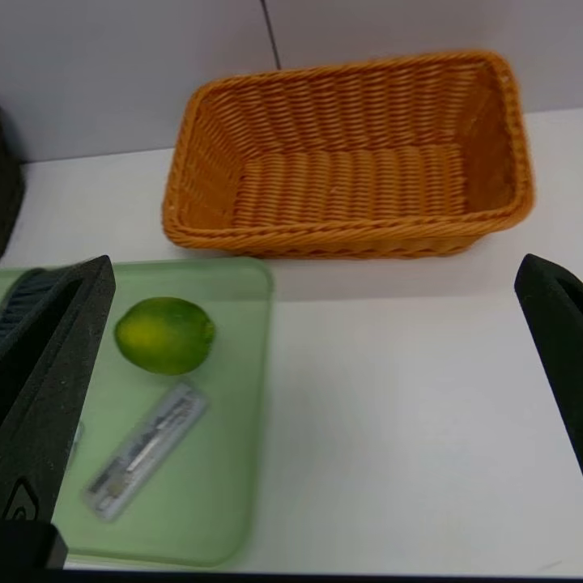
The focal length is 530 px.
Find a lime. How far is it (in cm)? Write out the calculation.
Pixel: (164, 329)
Opposite edges: (119, 321), (210, 349)
Span in the image = √((210 - 119)² + (349 - 321)²) = 95 px
Real span ≈ 7.7 cm
Depth = focal length · real span / span in the image = 530 · 7.7 / 95 = 43.0 cm
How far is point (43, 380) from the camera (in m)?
0.081
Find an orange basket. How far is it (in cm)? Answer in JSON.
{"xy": [348, 160], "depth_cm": 53.6}
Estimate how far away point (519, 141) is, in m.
0.397
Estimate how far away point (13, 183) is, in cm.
59.3
